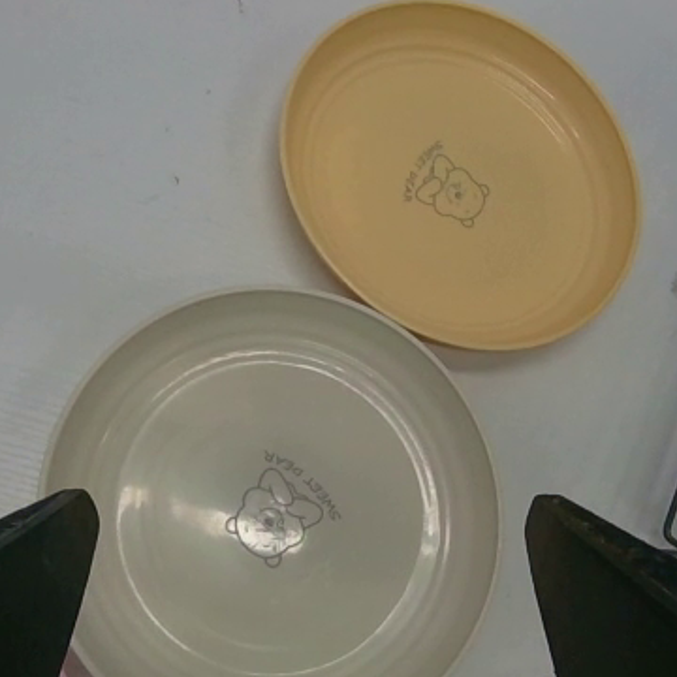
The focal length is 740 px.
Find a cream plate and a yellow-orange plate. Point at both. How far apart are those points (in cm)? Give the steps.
Cream plate: pixel (271, 514), depth ≈ 32.7 cm
Yellow-orange plate: pixel (459, 170), depth ≈ 39.7 cm
Difference in the image plane ≈ 20.1 cm
Depth difference = 39.7 - 32.7 = 7.0 cm
Distance = √(difference in the image plane² + depth difference²) = √(20.1² + 7.0²) = 21.3 cm
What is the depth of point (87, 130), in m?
0.350
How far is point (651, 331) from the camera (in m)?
0.407
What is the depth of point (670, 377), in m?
0.404
